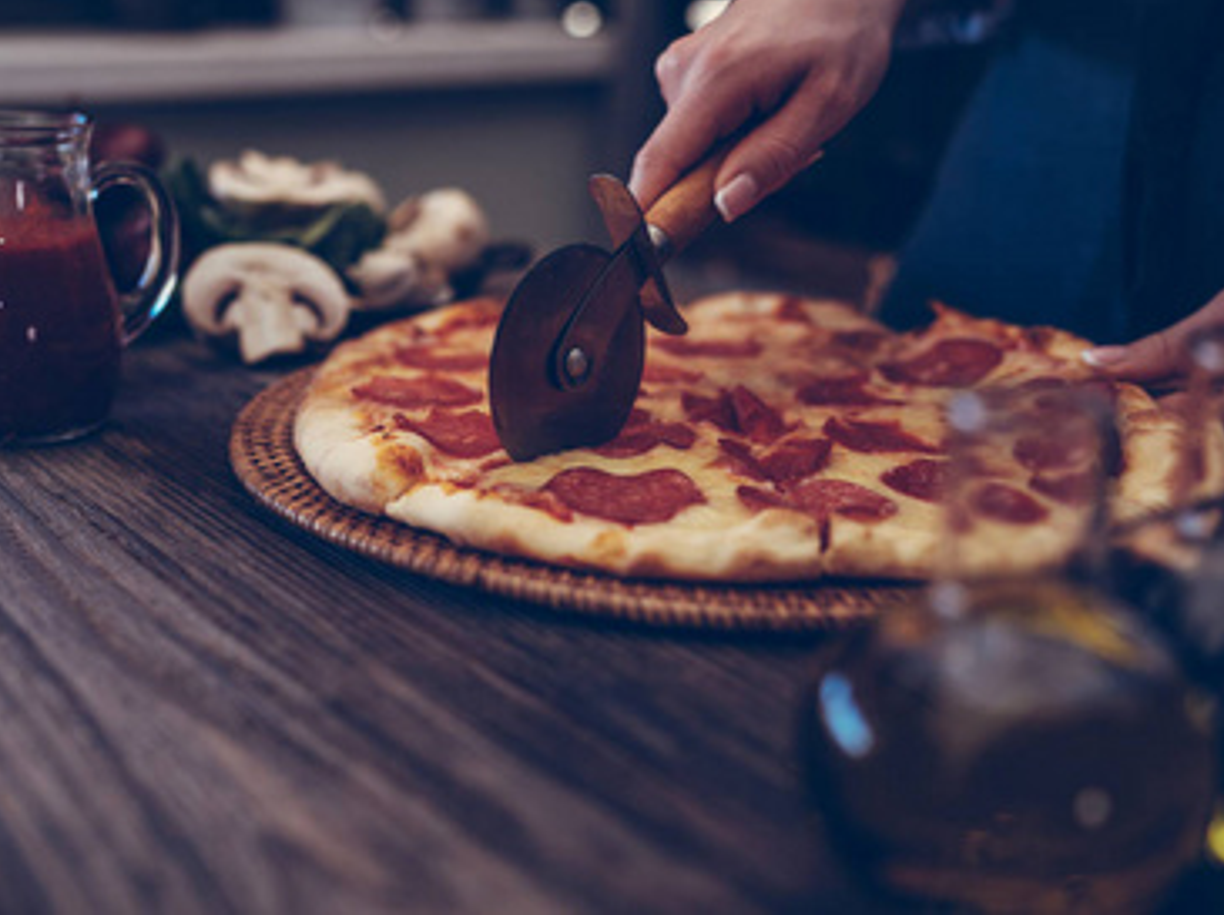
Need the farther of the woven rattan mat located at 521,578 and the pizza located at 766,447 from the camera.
the pizza
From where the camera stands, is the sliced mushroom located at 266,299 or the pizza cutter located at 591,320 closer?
the pizza cutter
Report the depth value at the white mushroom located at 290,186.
roughly 92.4 cm
